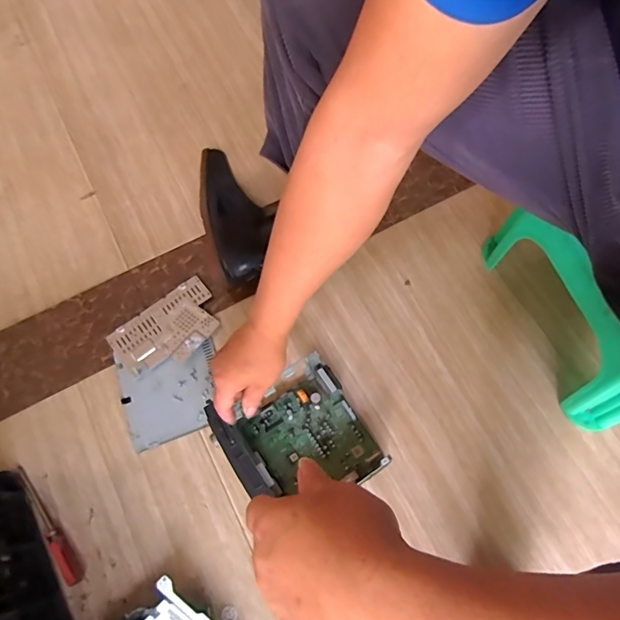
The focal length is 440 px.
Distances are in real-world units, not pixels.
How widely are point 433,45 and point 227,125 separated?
71.4 centimetres

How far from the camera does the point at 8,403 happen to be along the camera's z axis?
0.762 metres

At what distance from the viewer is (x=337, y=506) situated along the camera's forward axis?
0.720 ft

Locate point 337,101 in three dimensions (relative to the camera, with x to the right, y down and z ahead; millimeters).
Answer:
(25, -159, 351)

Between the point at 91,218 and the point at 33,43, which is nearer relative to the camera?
the point at 91,218

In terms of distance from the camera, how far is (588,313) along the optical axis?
1.721ft

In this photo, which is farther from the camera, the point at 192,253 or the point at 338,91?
the point at 192,253

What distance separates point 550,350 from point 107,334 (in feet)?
2.420

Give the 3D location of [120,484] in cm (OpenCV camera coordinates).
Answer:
(-28.2, 27.0, 68.2)

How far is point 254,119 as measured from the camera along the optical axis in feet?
3.030

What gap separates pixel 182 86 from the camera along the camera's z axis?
39.19 inches

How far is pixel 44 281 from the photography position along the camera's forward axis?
0.842 m

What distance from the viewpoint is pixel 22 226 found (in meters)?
0.894

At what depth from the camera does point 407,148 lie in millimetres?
372

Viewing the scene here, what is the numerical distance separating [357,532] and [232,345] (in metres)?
0.333

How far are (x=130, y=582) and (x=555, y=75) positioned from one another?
78.4cm

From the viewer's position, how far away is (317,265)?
0.436m

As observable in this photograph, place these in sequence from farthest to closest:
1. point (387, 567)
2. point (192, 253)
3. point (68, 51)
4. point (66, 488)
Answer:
point (68, 51)
point (192, 253)
point (66, 488)
point (387, 567)

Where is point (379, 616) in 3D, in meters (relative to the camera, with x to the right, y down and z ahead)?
(0.028, 0.123, 0.163)

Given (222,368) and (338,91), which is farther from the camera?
(222,368)

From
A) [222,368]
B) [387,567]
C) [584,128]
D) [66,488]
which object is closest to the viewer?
[387,567]

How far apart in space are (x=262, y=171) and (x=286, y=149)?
327 mm

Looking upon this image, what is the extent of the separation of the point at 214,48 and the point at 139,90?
0.192 metres
